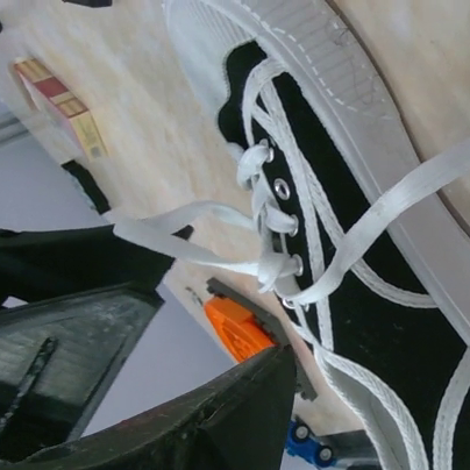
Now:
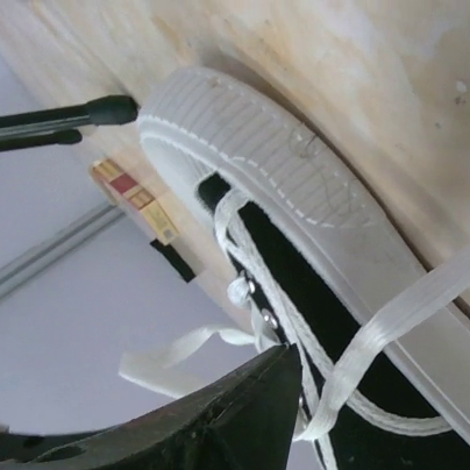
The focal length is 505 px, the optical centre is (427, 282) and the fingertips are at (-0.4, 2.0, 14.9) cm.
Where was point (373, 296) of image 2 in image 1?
[382, 180]
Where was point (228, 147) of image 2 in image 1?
[271, 18]
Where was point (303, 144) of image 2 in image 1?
[337, 33]
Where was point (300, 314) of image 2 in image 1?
[319, 182]
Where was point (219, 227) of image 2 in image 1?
[249, 92]
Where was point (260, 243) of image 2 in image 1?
[289, 112]
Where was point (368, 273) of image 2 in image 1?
[380, 159]
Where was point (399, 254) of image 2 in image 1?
[405, 150]
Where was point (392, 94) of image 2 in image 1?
out of view
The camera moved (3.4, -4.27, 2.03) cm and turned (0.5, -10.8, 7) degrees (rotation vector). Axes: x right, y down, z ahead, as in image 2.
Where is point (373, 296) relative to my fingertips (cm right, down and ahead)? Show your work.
Same point in image 1: (382, 180)
Lens distortion: small
With the camera's turn undone = (382, 180) rotated by (-0.5, 10.8, -7) degrees = (465, 185)
Shift in y = 185 - 296 = -111 px
Pixels from centre = 185 - 282 = -97 px
Depth = (focal length × move down - pixels from centre × move ahead) / shift = (505 × (-4.27) - (-97) × 2.03) / (-111) = (-2156.35 - (-196.91)) / (-111) = -1959.44 / (-111) = 17.7 cm
Right of the camera = (x - centre x) × depth / focal length = (373 - 427) × 17.7 / 505 = -1.9 cm
Down from the camera = (y - centre y) × depth / focal length = (296 - 282) × 17.7 / 505 = 0.5 cm
From the fingertips = (right, down, depth) - fingertips = (-1.9, 0.5, 17.7) - (-0.4, 2.0, 14.9) = (-1.5, -1.5, 2.8) cm
Between the fingers? no
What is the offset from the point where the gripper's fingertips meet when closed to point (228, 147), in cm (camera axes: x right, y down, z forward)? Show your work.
Same point in image 1: (271, 18)
Lens distortion: small
With the camera's turn undone = (271, 18) rotated by (-0.5, 10.8, -7) degrees = (342, 49)
Shift in x = 342 - 228 = 114 px
Pixels from centre = 342 - 427 = -85 px
Depth = (focal length × move right - pixels from centre × move ahead) / shift = (505 × 3.4 - (-85) × 2.03) / 114 = (1717 - (-172.55)) / 114 = 1889.55 / 114 = 16.6 cm
Right of the camera = (x - centre x) × depth / focal length = (228 - 427) × 16.6 / 505 = -6.5 cm
Down from the camera = (y - centre y) × depth / focal length = (147 - 282) × 16.6 / 505 = -4.4 cm
From the fingertips = (right, down, depth) - fingertips = (-6.5, -4.4, 16.6) - (-0.4, 2.0, 14.9) = (-6.1, -6.4, 1.7) cm
Between the fingers? no
